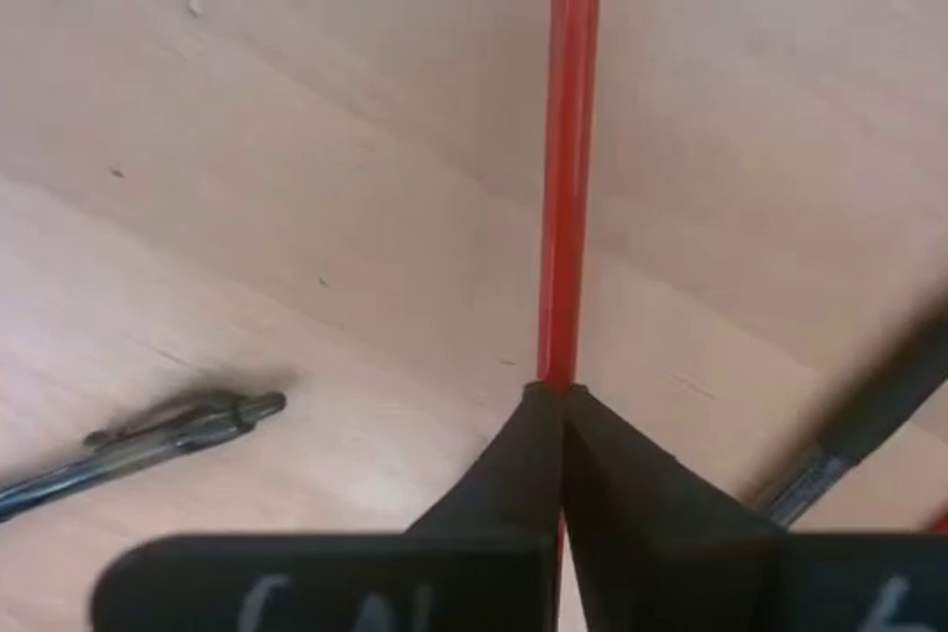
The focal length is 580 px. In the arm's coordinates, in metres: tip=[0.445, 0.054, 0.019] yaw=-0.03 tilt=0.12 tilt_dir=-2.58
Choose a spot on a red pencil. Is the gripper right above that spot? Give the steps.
Red pencil: pixel (564, 193)
Going straight down, the gripper lands at: (571, 341)
Gap right in the image: about -0.003 m
Gap up in the image: about 0.036 m
Image right, in the arm's axes = (cos(yaw), sin(yaw)) = (cos(-0.03), sin(-0.03)) = (1.000, -0.030)
Image up, in the arm's axes = (-sin(yaw), cos(yaw)) = (0.030, 1.000)
Move = gap right * image right + gap up * image up = -0.003 * (1.000, -0.030) + 0.036 * (0.030, 1.000) = (-0.002, 0.036) m
Target = tip + move = (0.445, 0.054) + (-0.002, 0.036) = (0.443, 0.090) m
Length of the move = sqrt((-0.002)^2 + 0.036^2) = 0.036 m
Lined up (within 0.02 m)? 0.036 >= 0.02, so no
